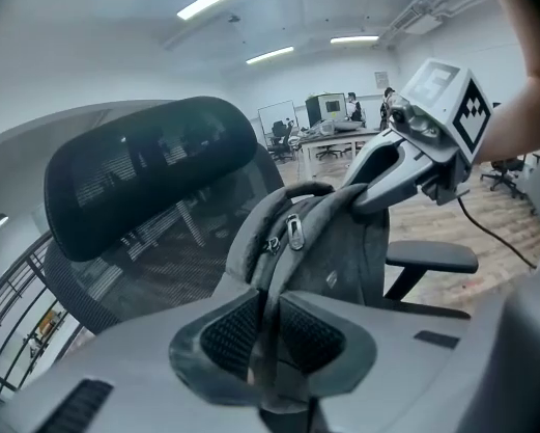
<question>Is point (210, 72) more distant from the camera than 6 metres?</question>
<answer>no</answer>
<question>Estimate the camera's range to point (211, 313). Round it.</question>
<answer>0.07 metres</answer>
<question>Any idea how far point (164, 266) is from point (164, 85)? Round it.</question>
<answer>3.68 metres</answer>
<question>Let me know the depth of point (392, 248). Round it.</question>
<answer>0.34 metres</answer>
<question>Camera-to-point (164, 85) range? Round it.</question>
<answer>2.08 metres</answer>
